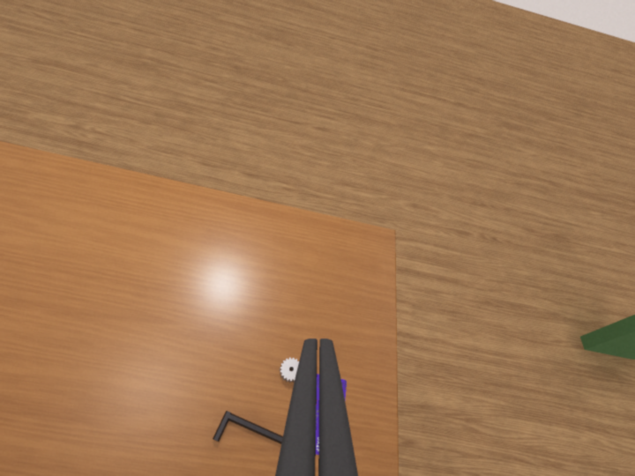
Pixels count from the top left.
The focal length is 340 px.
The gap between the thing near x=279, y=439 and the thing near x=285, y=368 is 5.5 cm.
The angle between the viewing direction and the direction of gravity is 36 deg.
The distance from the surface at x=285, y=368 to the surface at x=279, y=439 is 7.6 cm.
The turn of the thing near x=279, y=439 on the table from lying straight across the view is 20 deg.
